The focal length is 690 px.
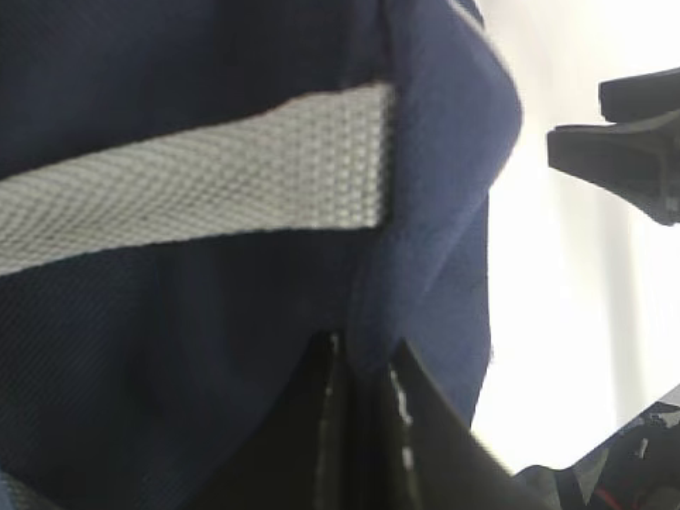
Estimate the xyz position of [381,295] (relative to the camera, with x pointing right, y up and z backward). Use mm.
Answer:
(6, -6, -102)

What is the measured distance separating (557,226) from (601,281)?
0.257ft

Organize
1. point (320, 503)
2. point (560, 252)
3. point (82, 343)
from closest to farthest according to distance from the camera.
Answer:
1. point (320, 503)
2. point (82, 343)
3. point (560, 252)

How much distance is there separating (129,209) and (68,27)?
0.128ft

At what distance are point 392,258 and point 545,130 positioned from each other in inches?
16.56

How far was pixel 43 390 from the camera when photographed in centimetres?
12.7

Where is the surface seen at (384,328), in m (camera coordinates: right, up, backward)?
(0.006, -0.011, -0.103)

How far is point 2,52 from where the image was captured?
11.8 centimetres

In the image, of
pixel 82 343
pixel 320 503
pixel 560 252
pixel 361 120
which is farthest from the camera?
pixel 560 252

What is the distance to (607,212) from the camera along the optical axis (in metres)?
0.55

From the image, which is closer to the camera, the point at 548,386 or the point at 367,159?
the point at 367,159

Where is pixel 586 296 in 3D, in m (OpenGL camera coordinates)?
(0.189, -0.031, -0.542)

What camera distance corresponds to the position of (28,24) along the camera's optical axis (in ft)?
0.39

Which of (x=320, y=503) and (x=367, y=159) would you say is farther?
(x=367, y=159)

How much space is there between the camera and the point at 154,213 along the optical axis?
0.343 ft

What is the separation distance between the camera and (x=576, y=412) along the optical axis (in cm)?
54.5

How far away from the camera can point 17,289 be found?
0.12 m

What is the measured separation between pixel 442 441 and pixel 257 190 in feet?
0.14

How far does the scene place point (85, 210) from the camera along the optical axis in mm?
104

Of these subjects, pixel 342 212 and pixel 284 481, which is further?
pixel 342 212

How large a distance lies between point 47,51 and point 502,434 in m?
0.43

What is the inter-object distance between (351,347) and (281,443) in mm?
23

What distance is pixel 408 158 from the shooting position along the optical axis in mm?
99
